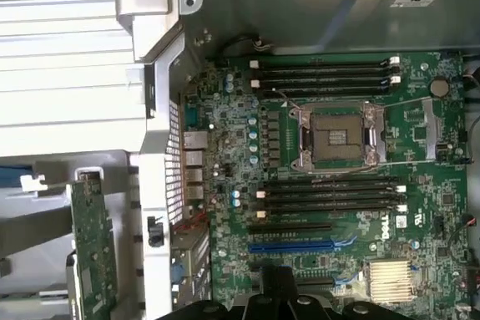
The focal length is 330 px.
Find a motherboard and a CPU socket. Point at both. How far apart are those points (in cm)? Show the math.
Motherboard: pixel (327, 159), depth ≈ 35.3 cm
CPU socket: pixel (340, 139), depth ≈ 35.5 cm
Offset across the image ≈ 2.5 cm
Depth offset = 35.5 - 35.3 = 0.2 cm
Total distance = sqrt(offset across the image^2 + depth offset^2) = sqrt(2.5^2 + 0.2^2) = 2.5 cm
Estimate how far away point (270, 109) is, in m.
0.356
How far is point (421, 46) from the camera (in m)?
0.342
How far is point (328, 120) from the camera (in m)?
0.354
